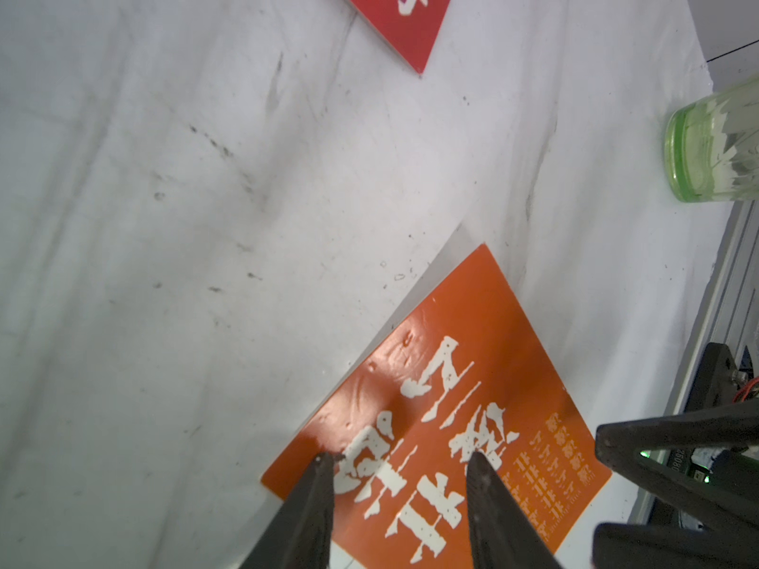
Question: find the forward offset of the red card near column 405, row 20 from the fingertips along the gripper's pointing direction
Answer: 6.2 cm

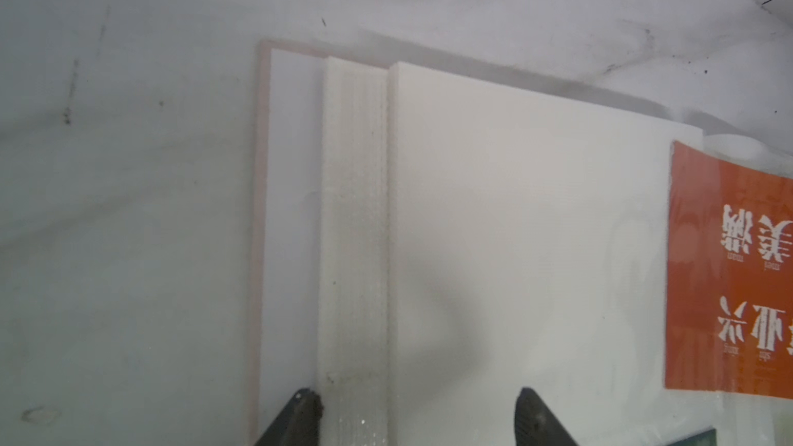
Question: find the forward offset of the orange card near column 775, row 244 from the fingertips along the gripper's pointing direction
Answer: 7.9 cm

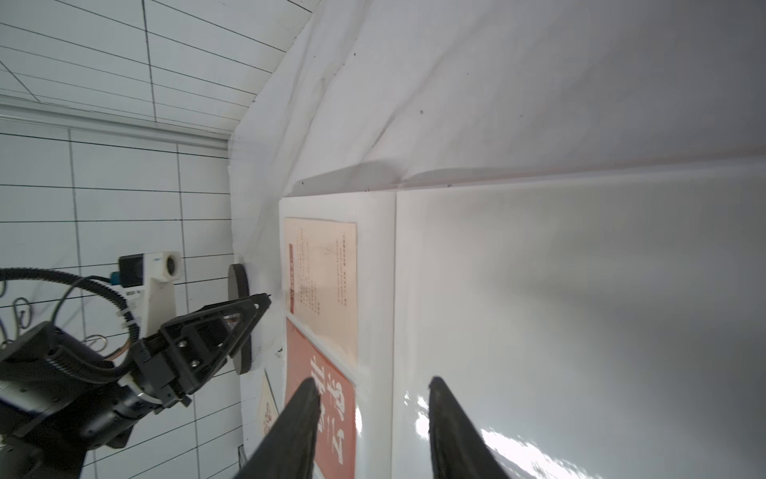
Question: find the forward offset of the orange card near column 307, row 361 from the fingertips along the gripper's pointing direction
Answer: 12.1 cm

